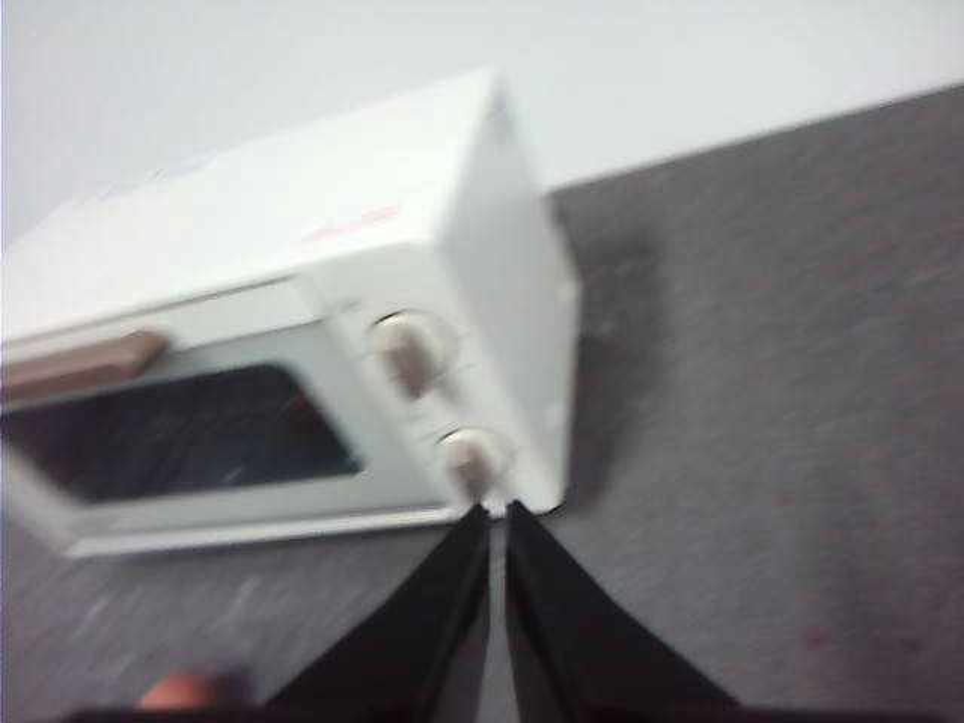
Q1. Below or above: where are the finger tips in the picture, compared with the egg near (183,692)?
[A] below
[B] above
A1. [B]

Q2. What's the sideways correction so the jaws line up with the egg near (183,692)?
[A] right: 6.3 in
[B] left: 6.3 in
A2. [B]

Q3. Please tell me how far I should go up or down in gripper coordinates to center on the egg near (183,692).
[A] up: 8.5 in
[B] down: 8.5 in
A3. [B]

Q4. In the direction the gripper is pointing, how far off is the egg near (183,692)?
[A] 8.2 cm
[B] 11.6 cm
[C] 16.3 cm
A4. [C]

